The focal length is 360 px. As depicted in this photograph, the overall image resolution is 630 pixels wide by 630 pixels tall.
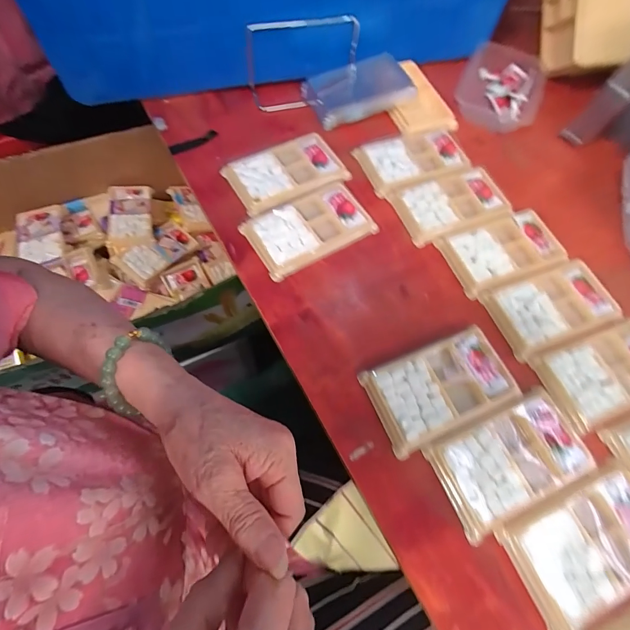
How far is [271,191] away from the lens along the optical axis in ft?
1.384

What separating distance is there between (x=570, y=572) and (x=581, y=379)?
0.165 m

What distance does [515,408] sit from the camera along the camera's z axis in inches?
13.07

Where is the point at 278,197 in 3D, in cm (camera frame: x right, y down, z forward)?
(-4.2, -13.7, 41.8)

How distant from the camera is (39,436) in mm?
213

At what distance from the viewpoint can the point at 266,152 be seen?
44.7 cm

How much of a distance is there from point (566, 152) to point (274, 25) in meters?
0.428

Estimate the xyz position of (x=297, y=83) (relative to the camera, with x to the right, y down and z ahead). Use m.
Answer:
(-0.025, -0.333, 0.517)

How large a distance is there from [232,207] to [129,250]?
303mm

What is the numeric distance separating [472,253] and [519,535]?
274mm

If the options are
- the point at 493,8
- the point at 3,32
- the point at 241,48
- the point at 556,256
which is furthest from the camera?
the point at 3,32

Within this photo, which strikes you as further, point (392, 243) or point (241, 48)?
point (241, 48)

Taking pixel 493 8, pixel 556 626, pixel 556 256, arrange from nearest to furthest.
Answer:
1. pixel 556 626
2. pixel 556 256
3. pixel 493 8

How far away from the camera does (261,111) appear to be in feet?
1.647

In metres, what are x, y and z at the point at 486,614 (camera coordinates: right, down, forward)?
(0.129, 0.226, 0.271)

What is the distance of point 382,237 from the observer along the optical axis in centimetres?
41.8

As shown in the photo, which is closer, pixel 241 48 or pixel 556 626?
pixel 556 626

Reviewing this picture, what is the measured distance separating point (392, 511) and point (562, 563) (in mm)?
136

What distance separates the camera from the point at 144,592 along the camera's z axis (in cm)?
23.0

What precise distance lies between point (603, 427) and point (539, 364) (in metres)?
0.076

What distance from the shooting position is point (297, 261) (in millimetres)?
390

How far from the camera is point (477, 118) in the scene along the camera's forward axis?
0.513 metres
